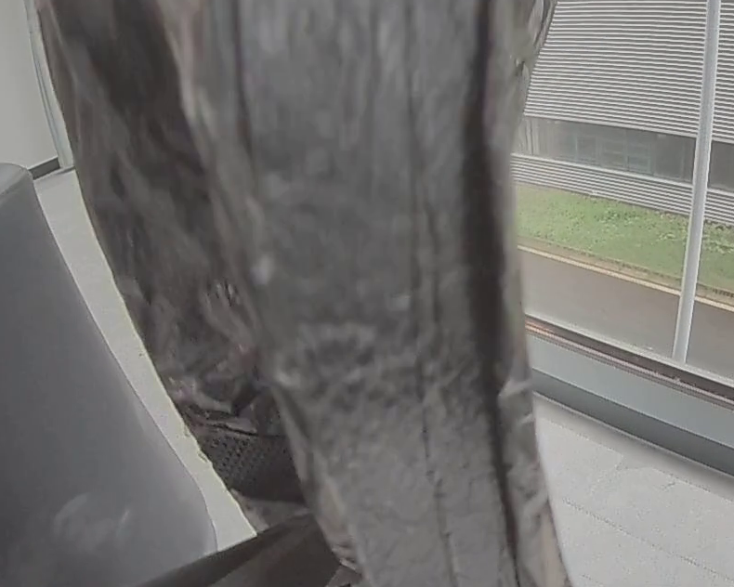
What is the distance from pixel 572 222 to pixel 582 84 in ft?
0.571

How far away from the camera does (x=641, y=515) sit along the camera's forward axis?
42.8 centimetres

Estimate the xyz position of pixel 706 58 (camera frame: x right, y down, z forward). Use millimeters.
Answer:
(295, -223, 333)

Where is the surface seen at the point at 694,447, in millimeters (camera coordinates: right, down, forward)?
(356, 186, 444)

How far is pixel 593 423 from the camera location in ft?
1.806

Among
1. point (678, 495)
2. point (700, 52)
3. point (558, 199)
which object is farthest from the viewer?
point (558, 199)

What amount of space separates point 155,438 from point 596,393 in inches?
19.36

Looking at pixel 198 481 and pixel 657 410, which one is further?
pixel 198 481

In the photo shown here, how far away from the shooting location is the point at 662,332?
51.1 centimetres

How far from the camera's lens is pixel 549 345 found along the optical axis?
2.075 feet

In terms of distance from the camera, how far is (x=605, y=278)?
0.549 meters

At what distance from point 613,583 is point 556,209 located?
17.19 inches

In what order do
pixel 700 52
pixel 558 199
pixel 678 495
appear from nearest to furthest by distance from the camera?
pixel 700 52, pixel 678 495, pixel 558 199

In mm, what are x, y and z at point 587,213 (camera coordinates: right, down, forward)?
(259, -97, 528)

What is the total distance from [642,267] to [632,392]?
0.158 meters

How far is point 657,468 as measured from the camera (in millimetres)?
464

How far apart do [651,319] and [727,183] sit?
8.19 inches

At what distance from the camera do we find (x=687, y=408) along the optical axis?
0.467 meters

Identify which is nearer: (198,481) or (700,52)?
(700,52)

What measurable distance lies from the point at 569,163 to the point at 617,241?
11.2 cm

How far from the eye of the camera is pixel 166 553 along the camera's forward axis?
44.2cm

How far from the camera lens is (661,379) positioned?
0.516m

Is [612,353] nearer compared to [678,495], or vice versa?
[678,495]
